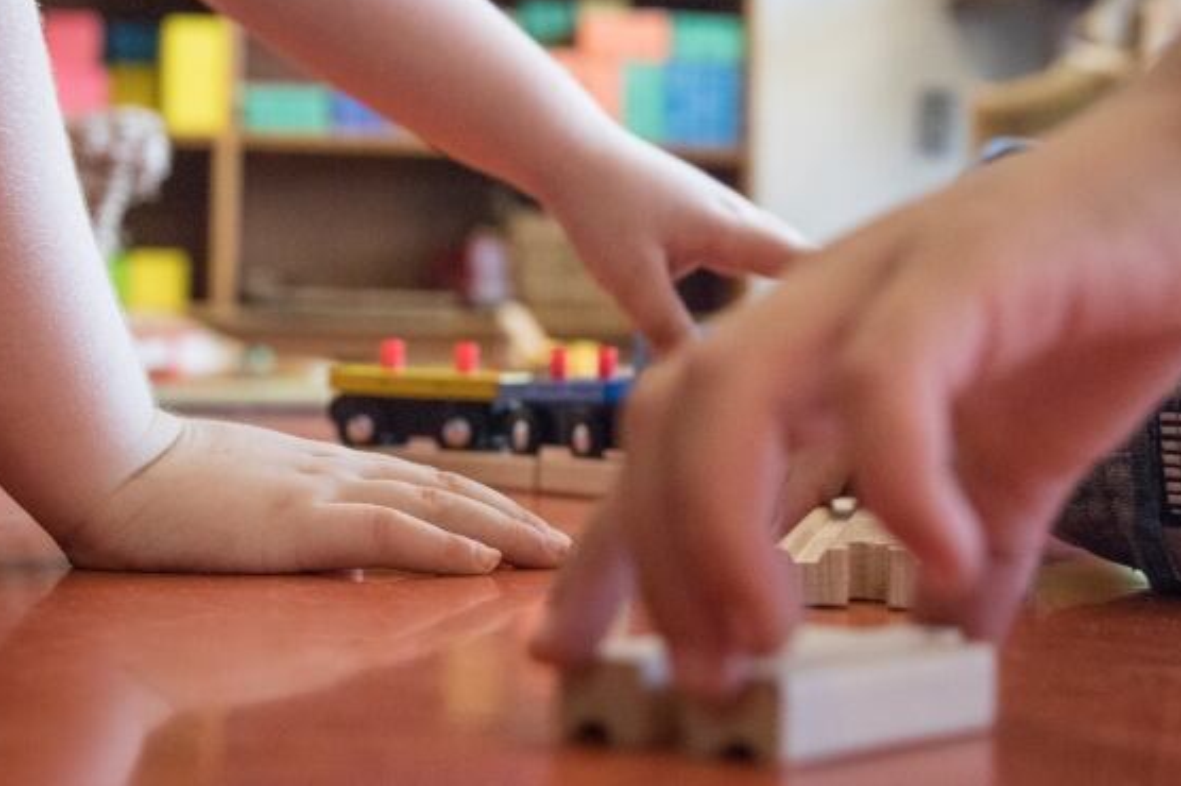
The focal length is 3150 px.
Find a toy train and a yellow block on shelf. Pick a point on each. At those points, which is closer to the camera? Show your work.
Toy train: at (478, 402), depth ≈ 171.1 cm
Yellow block on shelf: at (196, 73), depth ≈ 321.4 cm
Comparison: 171.1 < 321.4
Closer: toy train
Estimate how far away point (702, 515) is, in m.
1.141
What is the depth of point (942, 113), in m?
3.644
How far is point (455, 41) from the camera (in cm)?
154.1
